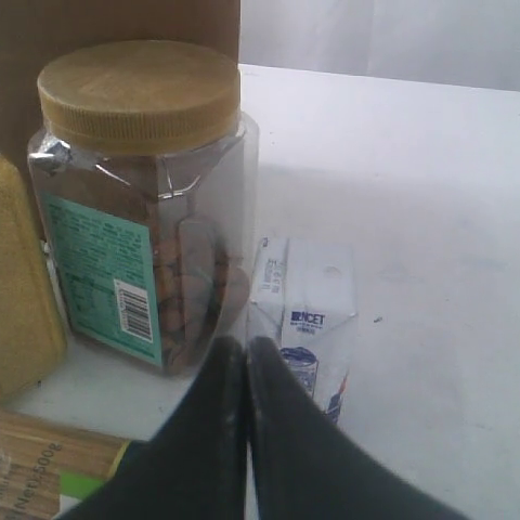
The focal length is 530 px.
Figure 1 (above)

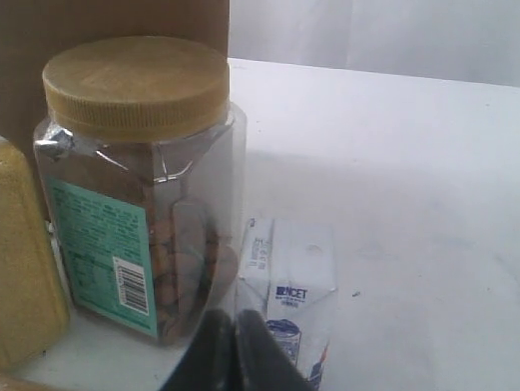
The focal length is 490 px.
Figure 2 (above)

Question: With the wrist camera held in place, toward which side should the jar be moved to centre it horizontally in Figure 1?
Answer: right

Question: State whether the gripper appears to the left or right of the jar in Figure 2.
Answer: right

